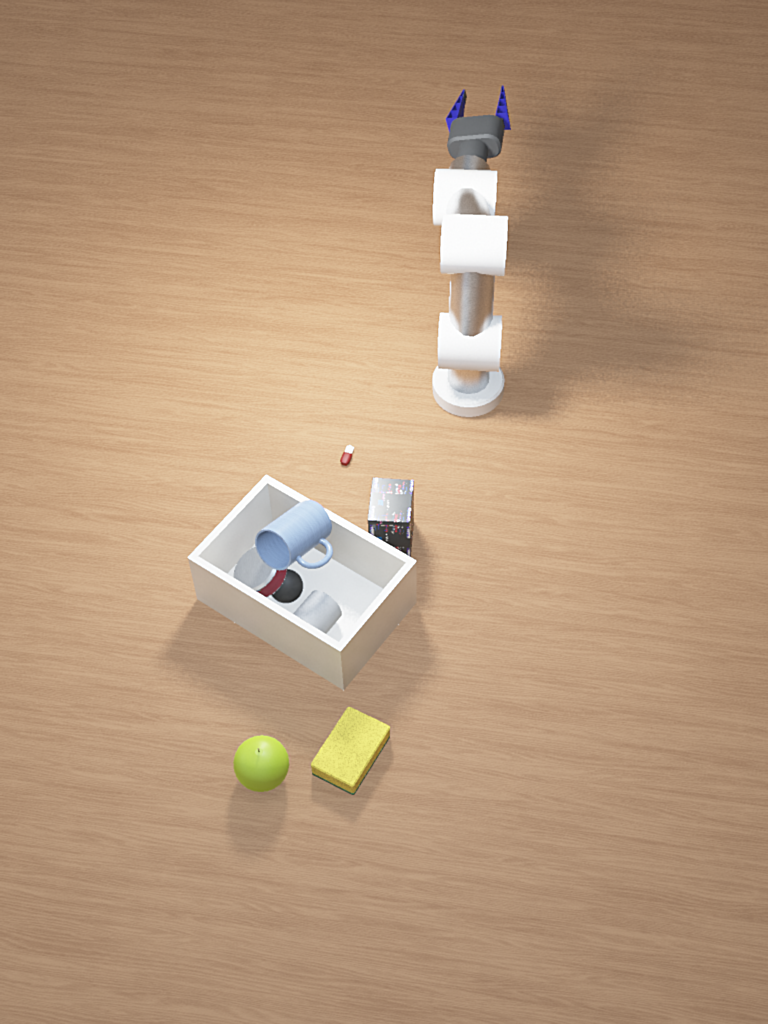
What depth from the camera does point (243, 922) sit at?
2.136m

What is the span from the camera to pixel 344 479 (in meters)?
2.604

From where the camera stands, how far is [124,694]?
236.1cm

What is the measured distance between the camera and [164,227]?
2.989 m

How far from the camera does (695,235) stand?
115.85 inches

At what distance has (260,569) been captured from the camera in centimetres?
239.5

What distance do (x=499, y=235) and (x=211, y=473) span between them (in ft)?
2.113

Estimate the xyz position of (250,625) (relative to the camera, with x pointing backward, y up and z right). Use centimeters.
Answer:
(-240.3, -18.2, -21.4)

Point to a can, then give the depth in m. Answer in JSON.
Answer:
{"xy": [258, 574], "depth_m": 2.391}

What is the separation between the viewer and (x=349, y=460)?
2616 mm

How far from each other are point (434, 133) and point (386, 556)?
115.5cm

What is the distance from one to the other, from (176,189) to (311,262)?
1.165ft

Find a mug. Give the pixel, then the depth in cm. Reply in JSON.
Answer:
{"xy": [295, 537], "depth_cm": 234.3}

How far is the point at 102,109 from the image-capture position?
3.210 m

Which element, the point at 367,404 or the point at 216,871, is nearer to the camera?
the point at 216,871

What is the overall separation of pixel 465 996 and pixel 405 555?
2.204ft

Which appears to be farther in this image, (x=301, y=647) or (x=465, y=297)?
(x=465, y=297)

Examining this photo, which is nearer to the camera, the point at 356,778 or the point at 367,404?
the point at 356,778

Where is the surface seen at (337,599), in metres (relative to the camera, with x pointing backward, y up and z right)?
(-2.454, -0.143, -0.076)
